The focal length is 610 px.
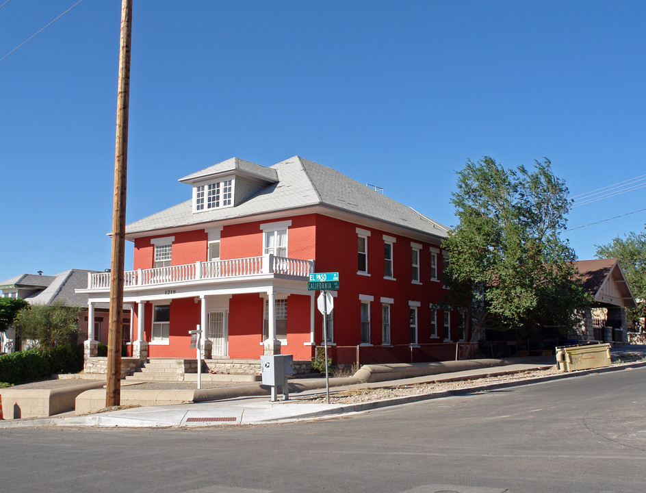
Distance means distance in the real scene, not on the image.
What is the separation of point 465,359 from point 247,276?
40.9 feet

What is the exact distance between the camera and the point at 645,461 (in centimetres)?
782

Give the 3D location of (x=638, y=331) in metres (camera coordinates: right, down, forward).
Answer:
(29.77, 7.98, 57.69)

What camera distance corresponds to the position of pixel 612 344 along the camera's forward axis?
4225 centimetres

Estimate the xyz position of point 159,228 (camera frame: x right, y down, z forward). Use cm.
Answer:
(-786, -87, 2939)

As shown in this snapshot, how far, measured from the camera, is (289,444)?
32.4 feet

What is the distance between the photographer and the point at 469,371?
82.0 ft

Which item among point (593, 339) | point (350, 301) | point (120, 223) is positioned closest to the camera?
point (120, 223)

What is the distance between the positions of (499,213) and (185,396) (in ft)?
62.9

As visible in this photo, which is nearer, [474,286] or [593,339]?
[474,286]

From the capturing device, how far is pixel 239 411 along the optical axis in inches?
577

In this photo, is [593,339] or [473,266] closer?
[473,266]

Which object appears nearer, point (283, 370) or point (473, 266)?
point (283, 370)

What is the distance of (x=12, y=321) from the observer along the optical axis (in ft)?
120

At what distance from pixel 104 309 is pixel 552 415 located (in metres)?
33.1

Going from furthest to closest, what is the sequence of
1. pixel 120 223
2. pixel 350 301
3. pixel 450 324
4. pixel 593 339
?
pixel 593 339 → pixel 450 324 → pixel 350 301 → pixel 120 223

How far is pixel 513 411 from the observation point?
13391 millimetres

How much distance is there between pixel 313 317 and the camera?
80.0ft

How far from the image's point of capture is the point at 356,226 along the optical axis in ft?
89.5

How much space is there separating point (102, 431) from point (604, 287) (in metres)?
36.4

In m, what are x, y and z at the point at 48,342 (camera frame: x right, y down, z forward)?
(-14.28, 5.01, 31.81)

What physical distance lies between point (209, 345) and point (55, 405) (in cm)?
751

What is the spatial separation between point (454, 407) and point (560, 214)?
64.2 ft
